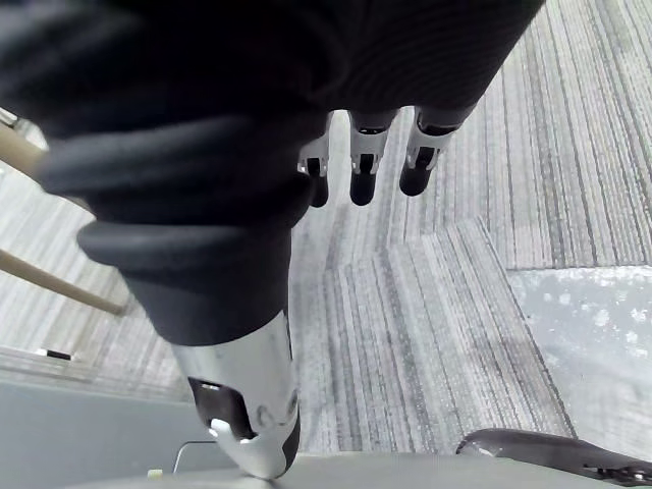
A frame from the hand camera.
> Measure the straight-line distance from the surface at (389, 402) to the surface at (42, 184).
33.3 centimetres
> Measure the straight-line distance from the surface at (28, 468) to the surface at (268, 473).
20.4 centimetres
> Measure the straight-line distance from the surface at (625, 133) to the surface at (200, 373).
46.8 centimetres
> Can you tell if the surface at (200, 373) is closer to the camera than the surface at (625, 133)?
Yes
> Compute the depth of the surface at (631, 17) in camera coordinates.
38.0 centimetres
